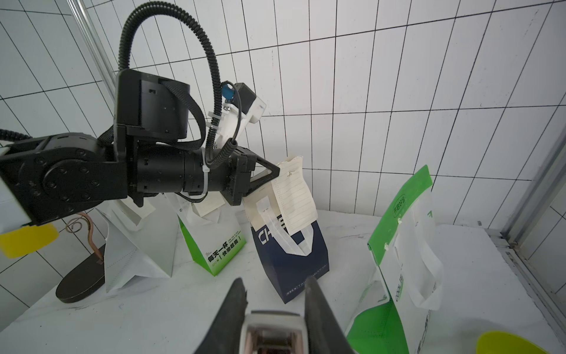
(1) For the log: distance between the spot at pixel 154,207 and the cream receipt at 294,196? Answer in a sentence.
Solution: The 3D distance between the spot at pixel 154,207 and the cream receipt at 294,196 comes to 0.429 metres.
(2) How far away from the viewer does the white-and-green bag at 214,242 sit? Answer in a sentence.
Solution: The distance between the lens and the white-and-green bag at 214,242 is 0.491 metres.
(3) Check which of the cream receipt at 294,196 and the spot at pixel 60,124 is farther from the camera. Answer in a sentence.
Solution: Of the cream receipt at 294,196 and the spot at pixel 60,124, the more distant from the viewpoint is the spot at pixel 60,124.
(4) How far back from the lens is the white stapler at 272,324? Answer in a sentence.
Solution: The white stapler at 272,324 is at a depth of 0.064 metres.
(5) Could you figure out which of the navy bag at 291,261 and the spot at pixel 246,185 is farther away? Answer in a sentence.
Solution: Between the navy bag at 291,261 and the spot at pixel 246,185, the object deeper in the scene is the navy bag at 291,261.
